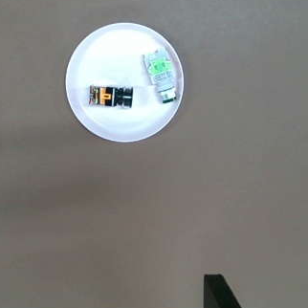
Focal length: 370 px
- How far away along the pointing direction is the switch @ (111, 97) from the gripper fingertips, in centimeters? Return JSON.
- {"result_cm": 41.5}
